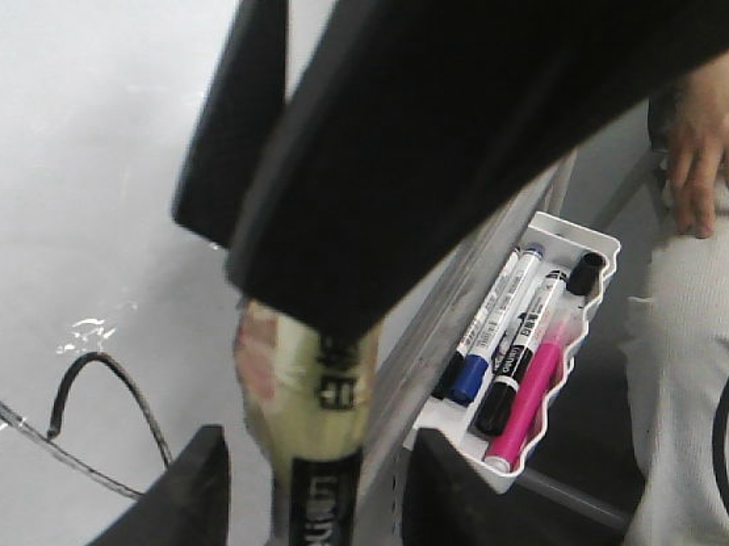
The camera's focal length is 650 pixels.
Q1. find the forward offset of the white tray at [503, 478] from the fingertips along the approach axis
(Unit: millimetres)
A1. about 199 mm

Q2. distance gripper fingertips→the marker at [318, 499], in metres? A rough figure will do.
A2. about 0.02 m

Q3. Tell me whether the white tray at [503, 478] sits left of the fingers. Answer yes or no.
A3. no

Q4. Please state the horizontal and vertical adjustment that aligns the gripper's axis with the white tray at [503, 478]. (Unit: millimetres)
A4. 105 mm to the right, then 150 mm down

